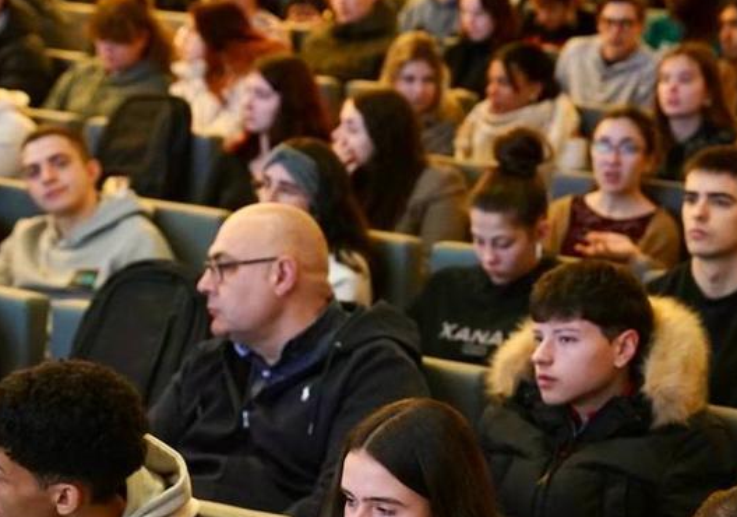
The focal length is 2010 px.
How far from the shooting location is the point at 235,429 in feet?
11.4

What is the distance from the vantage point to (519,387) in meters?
3.28

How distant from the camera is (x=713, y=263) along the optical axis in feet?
13.0

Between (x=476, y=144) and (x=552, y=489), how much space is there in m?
2.95

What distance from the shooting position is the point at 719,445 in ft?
10.2

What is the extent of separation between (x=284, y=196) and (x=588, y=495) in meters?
1.44

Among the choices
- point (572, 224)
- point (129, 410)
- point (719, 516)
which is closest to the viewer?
point (719, 516)

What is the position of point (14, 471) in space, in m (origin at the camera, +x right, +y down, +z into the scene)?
(-0.46, 0.28, 2.62)

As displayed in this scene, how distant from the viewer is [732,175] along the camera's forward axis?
12.8 feet

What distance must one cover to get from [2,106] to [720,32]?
7.40 ft

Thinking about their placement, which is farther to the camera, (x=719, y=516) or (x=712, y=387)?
(x=712, y=387)

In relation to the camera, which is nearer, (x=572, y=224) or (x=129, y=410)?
(x=129, y=410)

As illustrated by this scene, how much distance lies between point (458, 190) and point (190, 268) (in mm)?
1059

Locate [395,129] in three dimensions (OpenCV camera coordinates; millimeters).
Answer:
(69, -326, 5077)

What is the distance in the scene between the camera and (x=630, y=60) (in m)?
6.23

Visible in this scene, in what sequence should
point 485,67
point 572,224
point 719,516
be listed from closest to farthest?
point 719,516, point 572,224, point 485,67

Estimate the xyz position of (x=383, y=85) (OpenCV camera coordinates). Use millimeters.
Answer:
(40, -466, 5439)

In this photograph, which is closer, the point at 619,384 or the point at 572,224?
the point at 619,384

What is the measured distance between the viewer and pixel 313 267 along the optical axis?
352cm

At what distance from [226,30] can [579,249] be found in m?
1.98

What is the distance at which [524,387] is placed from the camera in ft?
10.7

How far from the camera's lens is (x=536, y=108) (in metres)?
5.89

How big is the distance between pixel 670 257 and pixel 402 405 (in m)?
2.19
